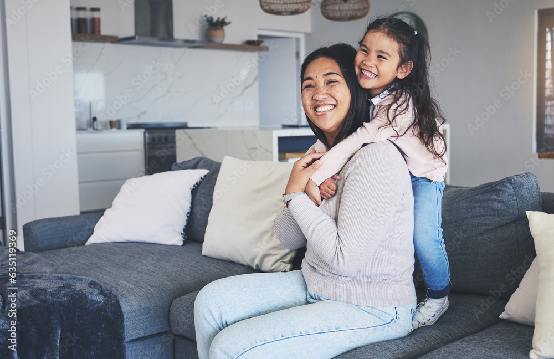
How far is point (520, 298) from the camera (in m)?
1.52
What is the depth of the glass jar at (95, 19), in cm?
573.8
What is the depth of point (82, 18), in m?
5.66
